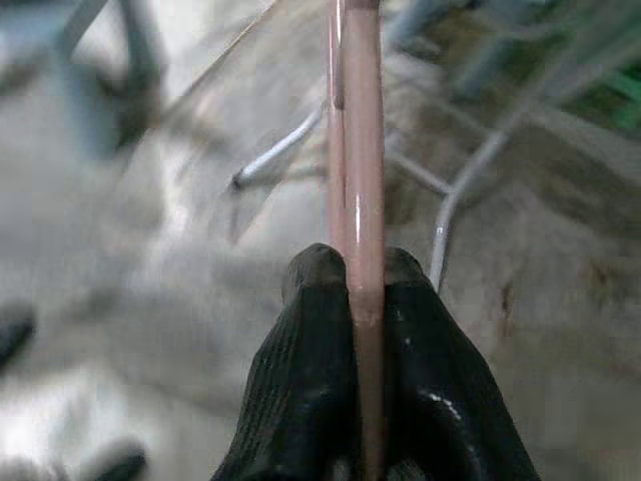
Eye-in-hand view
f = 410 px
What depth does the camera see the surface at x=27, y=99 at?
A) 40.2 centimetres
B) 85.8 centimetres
B

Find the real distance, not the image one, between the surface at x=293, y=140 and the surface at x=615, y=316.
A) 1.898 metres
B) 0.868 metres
B

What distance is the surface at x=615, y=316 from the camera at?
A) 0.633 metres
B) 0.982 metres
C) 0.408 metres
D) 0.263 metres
B

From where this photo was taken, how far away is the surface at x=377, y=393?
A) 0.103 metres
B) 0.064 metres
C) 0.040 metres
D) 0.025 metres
B

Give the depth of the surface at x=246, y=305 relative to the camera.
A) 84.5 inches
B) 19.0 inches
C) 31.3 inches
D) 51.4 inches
C

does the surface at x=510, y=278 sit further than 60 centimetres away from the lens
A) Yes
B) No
A

